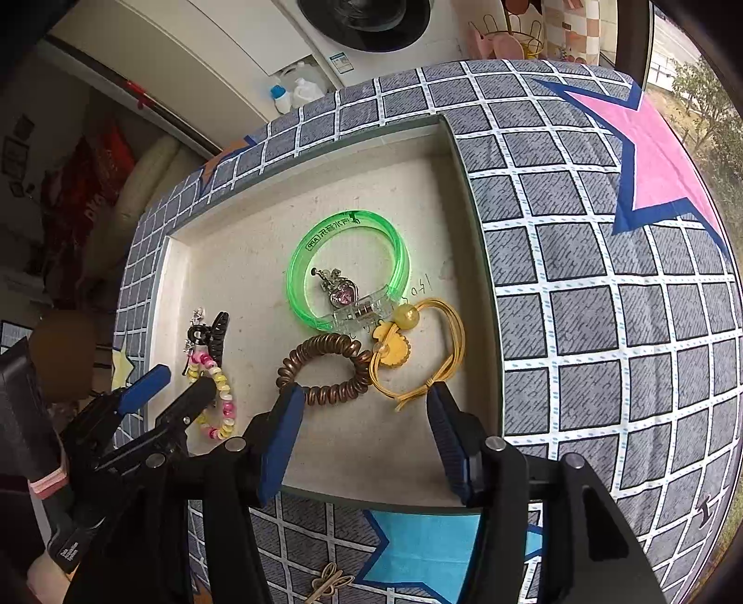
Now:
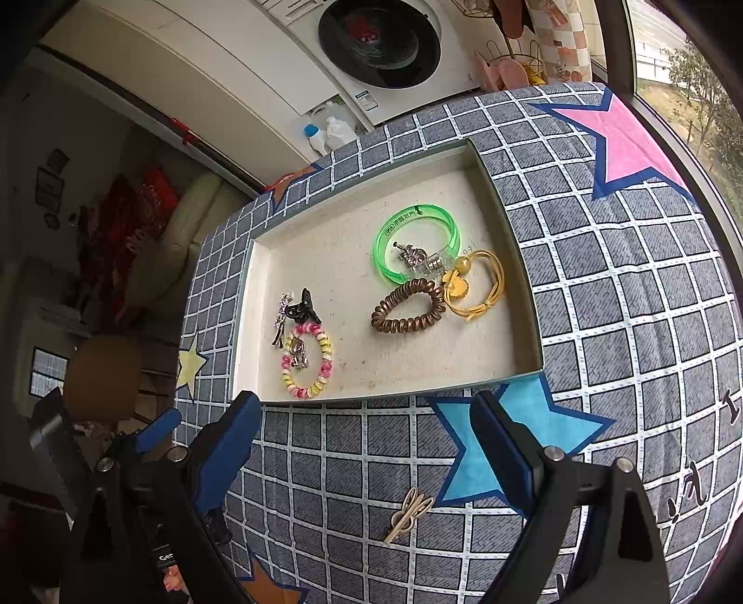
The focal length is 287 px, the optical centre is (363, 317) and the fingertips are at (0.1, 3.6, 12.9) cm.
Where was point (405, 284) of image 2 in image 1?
[320, 337]
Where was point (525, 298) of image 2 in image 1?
[491, 376]
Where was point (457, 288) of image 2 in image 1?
[392, 351]
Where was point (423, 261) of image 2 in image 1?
[351, 300]
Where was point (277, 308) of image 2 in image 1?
[188, 326]
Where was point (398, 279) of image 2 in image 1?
[313, 324]
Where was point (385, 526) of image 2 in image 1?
[307, 586]
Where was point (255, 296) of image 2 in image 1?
[168, 305]
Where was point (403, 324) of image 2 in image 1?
[315, 393]
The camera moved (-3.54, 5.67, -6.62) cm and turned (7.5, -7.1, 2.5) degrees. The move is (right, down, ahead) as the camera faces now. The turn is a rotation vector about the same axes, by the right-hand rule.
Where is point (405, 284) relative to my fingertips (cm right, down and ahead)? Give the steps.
Same point in image 1: (320, 337)
Lens distortion: small
Corrected for the turn = (320, 337) rotated by (-7.5, 7.1, -2.5) degrees = (357, 376)
Shift in y = 376 - 284 = 92 px
Pixels from centre = 376 - 317 = 59 px
Depth = (focal length * move down - pixels from centre * move ahead) / shift = (287 * 5.67 - 59 * (-6.62)) / 92 = (1627.29 - (-390.58)) / 92 = 2017.87 / 92 = 21.9 cm
Right of the camera = (x - centre x) * depth / focal length = (405 - 363) * 21.9 / 287 = 3.2 cm
Down from the camera = (y - centre y) * depth / focal length = (284 - 317) * 21.9 / 287 = -2.5 cm
From the fingertips = (right, down, depth) - fingertips = (3.2, -2.5, 21.9) - (0.1, 3.6, 12.9) = (3.1, -6.1, 9.0) cm
Between the fingers? no
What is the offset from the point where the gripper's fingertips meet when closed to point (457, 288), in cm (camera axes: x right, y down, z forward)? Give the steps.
Same point in image 1: (392, 351)
Lens distortion: small
Corrected for the turn = (392, 351) rotated by (-7.5, 7.1, -2.5) degrees = (432, 389)
Shift in y = 389 - 288 = 101 px
Pixels from centre = 389 - 317 = 72 px
Depth = (focal length * move down - pixels from centre * move ahead) / shift = (287 * 5.67 - 72 * (-6.62)) / 101 = (1627.29 - (-476.64)) / 101 = 2103.93 / 101 = 20.8 cm
Right of the camera: about 7.1 cm
Down from the camera: about -2.2 cm
From the fingertips = (right, down, depth) - fingertips = (7.1, -2.2, 20.8) - (0.1, 3.6, 12.9) = (7.0, -5.8, 7.9) cm
Between the fingers? no
